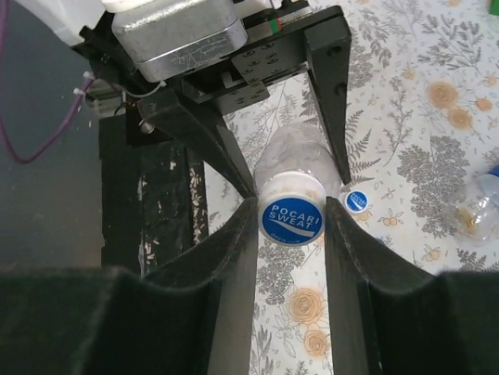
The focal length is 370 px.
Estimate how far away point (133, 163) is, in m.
0.51
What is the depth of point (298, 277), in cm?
43.8
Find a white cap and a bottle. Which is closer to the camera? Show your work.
White cap: pixel (291, 204), depth ~ 14.7 cm
Bottle: pixel (495, 198), depth ~ 40.4 cm
Depths: 14.7 < 40.4
Closer: white cap
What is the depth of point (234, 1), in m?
0.13
